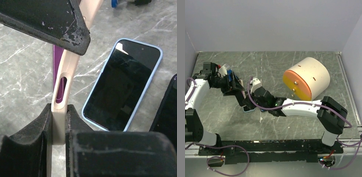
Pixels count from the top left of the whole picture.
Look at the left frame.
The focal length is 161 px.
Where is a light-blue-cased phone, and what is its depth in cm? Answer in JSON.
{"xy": [123, 89], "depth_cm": 24.9}
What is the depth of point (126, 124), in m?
0.236
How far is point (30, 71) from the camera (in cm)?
34.3
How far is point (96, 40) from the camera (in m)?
0.298
